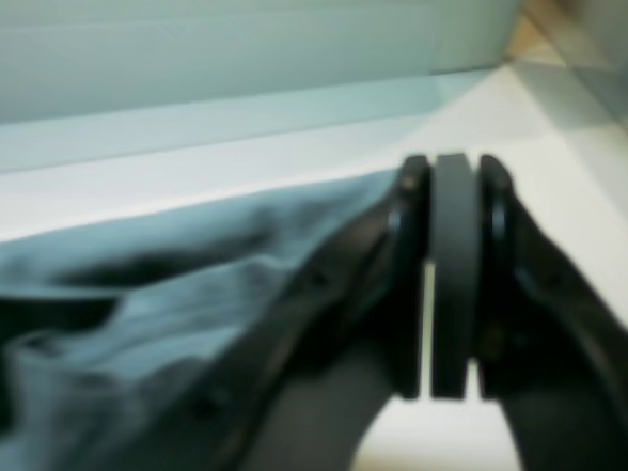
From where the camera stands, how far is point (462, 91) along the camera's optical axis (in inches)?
24.97

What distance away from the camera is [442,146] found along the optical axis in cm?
58.1

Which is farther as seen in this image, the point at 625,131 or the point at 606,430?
the point at 625,131

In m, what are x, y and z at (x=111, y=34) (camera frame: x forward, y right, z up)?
(0.541, -0.167, 0.172)

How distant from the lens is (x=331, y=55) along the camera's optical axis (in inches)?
23.66

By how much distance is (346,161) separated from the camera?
57.2 centimetres

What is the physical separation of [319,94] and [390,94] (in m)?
0.08

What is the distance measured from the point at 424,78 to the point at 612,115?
221mm

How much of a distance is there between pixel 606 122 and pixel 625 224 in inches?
5.93

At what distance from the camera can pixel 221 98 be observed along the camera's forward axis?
621mm

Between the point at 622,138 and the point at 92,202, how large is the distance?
53.0 centimetres

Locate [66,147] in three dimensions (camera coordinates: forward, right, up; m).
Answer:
(0.583, -0.216, 0.080)

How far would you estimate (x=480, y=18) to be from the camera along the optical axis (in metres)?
0.59

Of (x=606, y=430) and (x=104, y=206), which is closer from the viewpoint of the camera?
(x=606, y=430)

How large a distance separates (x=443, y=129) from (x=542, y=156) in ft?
0.35

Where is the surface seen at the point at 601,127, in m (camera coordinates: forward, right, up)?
(0.598, 0.320, 0.121)

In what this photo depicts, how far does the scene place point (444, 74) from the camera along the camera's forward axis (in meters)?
0.65

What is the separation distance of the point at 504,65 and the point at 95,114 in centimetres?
44.2

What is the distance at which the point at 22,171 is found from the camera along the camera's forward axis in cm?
56.8

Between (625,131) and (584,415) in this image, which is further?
(625,131)

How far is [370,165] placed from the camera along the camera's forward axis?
1.868ft
